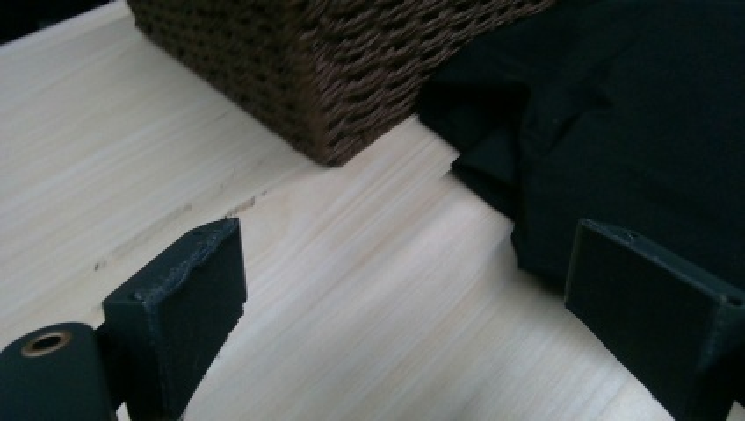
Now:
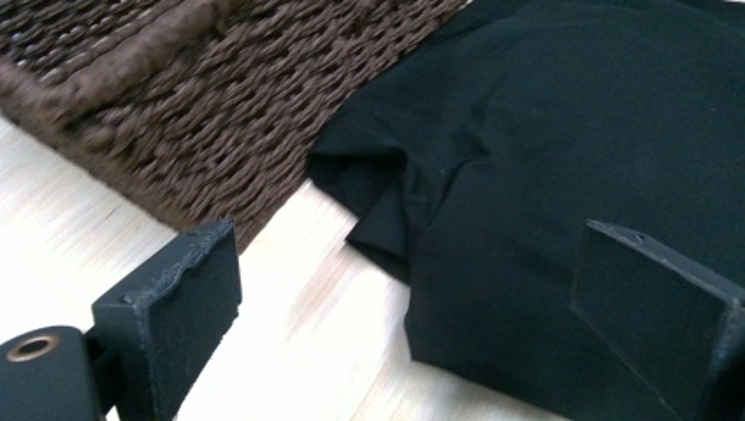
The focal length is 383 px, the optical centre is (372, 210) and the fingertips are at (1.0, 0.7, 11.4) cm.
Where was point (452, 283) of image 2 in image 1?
[569, 205]
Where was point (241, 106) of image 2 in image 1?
[389, 8]
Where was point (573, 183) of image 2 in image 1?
[704, 134]
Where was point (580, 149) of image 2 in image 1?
[711, 105]
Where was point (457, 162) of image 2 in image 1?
[572, 113]
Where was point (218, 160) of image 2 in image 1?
[356, 57]
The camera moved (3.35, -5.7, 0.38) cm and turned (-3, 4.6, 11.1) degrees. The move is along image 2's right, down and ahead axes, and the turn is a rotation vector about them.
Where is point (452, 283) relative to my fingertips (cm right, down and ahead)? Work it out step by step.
Match in image 1: (569, 205)
Lens distortion: small
Without the rotation = (569, 205) rotated by (3, -4.6, -11.1) degrees = (526, 152)
Disparity in y = 152 - 283 = -131 px
Pixels from centre = 152 - 210 = -58 px
Depth = (focal length * move down - pixels from centre * move ahead) / disparity = (383 * (-5.7) - (-58) * 0.38) / (-131) = (-2183.1 - (-22.04)) / (-131) = -2161.06 / (-131) = 16.5 cm
Right of the camera = (x - centre x) * depth / focal length = (452 - 372) * 16.5 / 383 = 3.4 cm
Down from the camera = (y - centre y) * depth / focal length = (283 - 210) * 16.5 / 383 = 3.1 cm
From the fingertips = (right, down, depth) - fingertips = (3.4, 3.1, 16.5) - (1.0, 0.7, 11.4) = (2.4, 2.4, 5.1) cm
Would closing now pinch that exact spot? no
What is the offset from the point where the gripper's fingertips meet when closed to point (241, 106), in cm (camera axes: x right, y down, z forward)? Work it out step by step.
Match in image 1: (389, 8)
Lens distortion: small
Without the rotation = (389, 8) rotated by (3, -4.6, -11.1) degrees = (316, -16)
Disparity in y = -16 - 106 = -122 px
Pixels from centre = -16 - 210 = -226 px
Depth = (focal length * move down - pixels from centre * move ahead) / disparity = (383 * (-5.7) - (-226) * 0.38) / (-122) = (-2183.1 - (-85.88)) / (-122) = -2097.22 / (-122) = 17.2 cm
Right of the camera = (x - centre x) * depth / focal length = (241 - 372) * 17.2 / 383 = -5.9 cm
Down from the camera = (y - centre y) * depth / focal length = (106 - 210) * 17.2 / 383 = -4.7 cm
From the fingertips = (right, down, depth) - fingertips = (-5.9, -4.7, 17.2) - (1.0, 0.7, 11.4) = (-6.9, -5.4, 5.8) cm
Would closing now pinch that exact spot? no
